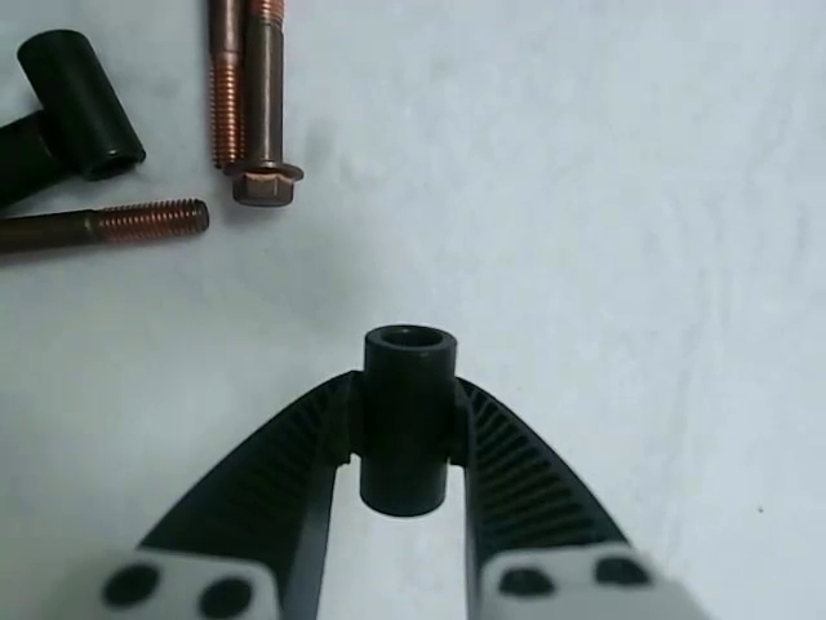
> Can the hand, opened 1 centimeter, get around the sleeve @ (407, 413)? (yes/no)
No
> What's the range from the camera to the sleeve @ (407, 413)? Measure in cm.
12 centimeters
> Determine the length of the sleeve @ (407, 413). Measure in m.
0.04 meters
